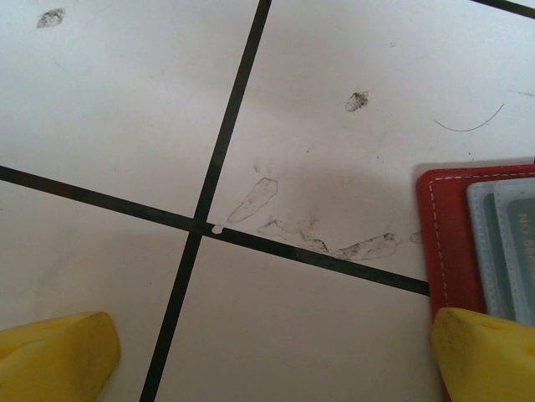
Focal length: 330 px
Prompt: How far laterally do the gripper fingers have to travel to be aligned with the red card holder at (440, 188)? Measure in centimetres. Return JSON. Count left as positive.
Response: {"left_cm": -5.2}

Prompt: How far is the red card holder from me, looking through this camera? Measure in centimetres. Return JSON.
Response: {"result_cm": 10.0}

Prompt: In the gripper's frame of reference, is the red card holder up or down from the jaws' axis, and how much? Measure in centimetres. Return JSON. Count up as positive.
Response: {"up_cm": 3.2}

